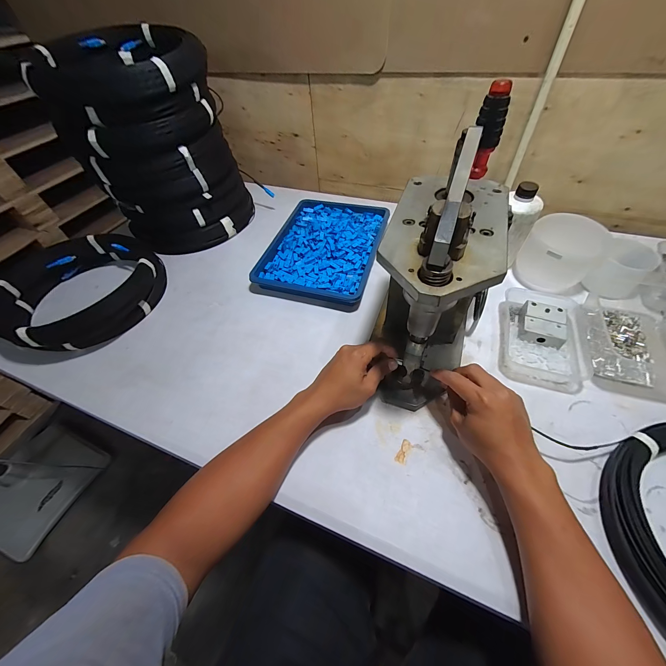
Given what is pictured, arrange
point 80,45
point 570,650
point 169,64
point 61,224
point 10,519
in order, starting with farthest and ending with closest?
point 61,224, point 10,519, point 80,45, point 169,64, point 570,650

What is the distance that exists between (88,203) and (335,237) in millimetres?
1244

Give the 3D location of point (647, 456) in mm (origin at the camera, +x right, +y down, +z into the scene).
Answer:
(388, 153, 351)

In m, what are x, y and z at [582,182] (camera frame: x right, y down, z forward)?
(0.606, -0.365, 0.692)

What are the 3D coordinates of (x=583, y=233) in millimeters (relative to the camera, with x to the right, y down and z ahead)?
(450, -179, 511)

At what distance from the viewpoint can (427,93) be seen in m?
0.670

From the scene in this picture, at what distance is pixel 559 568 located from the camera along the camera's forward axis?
261mm

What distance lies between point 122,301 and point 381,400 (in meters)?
0.489

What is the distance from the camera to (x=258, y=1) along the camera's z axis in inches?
25.86

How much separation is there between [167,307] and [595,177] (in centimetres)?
101.9

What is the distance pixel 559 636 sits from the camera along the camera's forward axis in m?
0.246

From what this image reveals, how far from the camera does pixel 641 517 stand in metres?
0.312

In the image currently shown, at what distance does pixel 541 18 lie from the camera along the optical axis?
0.524m

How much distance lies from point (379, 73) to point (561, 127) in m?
0.429

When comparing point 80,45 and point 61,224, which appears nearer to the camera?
point 80,45

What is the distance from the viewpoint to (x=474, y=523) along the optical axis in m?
0.340

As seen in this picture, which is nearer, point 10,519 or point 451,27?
point 451,27

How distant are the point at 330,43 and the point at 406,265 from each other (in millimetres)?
710

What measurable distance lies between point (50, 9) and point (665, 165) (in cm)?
156.6

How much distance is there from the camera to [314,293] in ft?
1.911

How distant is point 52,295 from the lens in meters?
0.627

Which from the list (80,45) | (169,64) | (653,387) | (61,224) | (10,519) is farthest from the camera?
(61,224)
